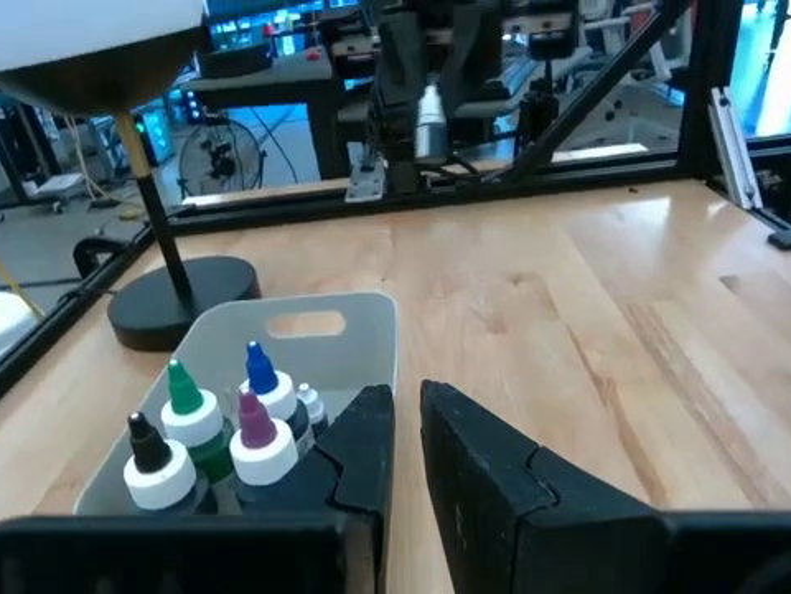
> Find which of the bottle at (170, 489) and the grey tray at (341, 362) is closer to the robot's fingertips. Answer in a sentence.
Checking the bottle at (170, 489) against the grey tray at (341, 362), the one nearer my gripper is the bottle.
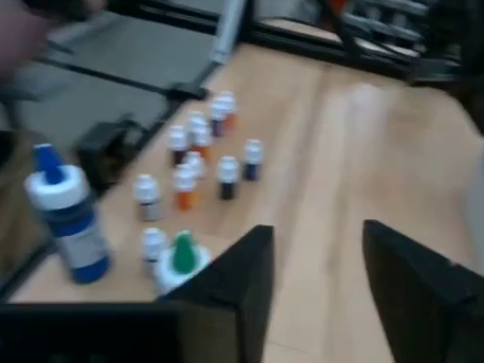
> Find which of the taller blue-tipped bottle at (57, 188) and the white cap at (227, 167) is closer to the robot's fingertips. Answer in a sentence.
Checking the taller blue-tipped bottle at (57, 188) against the white cap at (227, 167), the one nearer my gripper is the taller blue-tipped bottle.
